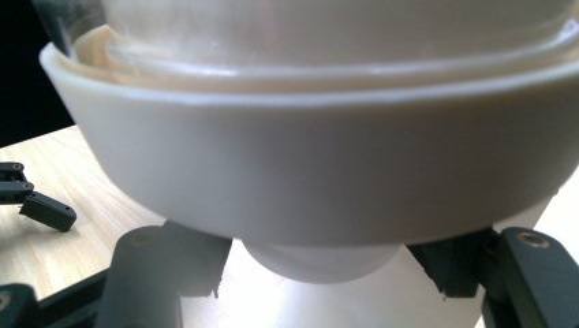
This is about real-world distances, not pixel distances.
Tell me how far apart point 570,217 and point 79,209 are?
46.9 cm

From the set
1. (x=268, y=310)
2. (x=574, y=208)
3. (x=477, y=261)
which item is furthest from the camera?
(x=574, y=208)

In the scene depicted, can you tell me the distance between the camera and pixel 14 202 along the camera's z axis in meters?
0.252

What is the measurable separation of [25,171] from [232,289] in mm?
324

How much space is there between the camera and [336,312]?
187mm

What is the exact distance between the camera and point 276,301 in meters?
0.197

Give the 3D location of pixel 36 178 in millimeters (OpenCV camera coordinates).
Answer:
(-297, 17, 346)

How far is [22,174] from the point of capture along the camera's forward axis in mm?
266

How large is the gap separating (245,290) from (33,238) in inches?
8.15

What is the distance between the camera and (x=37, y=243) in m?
0.261

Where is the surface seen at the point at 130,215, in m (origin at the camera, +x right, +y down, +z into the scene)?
(-0.157, 0.051, 0.292)

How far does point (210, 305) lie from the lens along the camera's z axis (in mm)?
207

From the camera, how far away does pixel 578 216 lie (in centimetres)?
26.9

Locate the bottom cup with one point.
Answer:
[321, 264]

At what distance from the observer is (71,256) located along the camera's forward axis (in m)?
0.249

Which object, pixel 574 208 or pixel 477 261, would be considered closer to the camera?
pixel 477 261

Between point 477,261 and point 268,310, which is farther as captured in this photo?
point 268,310
